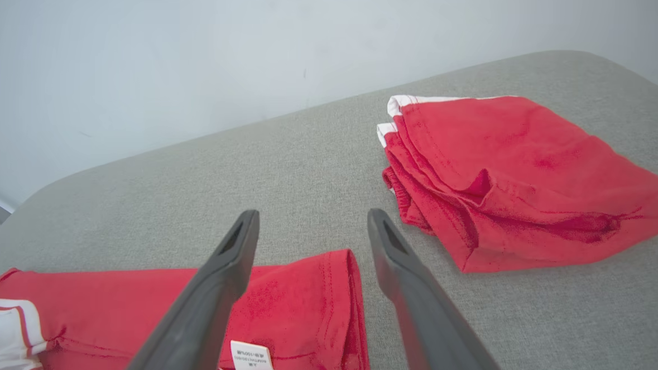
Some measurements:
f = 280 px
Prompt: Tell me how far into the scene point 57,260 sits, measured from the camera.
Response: Approx. 31.9 cm

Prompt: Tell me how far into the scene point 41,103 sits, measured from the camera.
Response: Approx. 58.4 cm

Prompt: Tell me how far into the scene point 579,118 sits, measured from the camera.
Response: Approx. 27.5 cm

